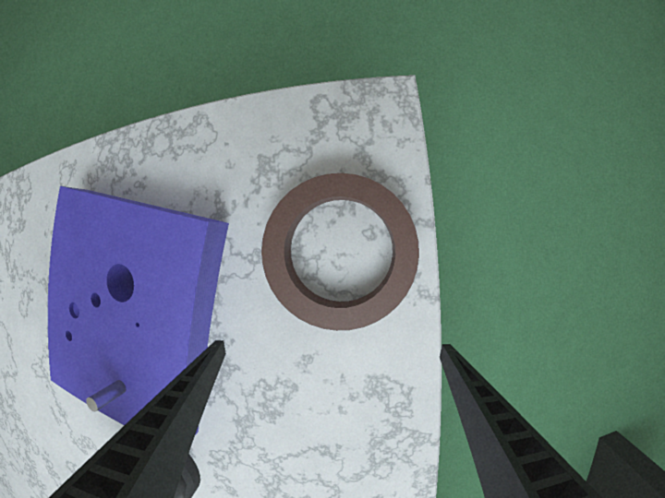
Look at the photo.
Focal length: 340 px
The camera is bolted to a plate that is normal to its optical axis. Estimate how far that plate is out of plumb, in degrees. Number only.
84

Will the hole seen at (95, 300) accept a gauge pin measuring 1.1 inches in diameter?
No.

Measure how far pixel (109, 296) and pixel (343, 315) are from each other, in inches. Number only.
7.4

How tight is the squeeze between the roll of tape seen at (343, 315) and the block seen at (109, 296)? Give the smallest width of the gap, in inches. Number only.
1.4

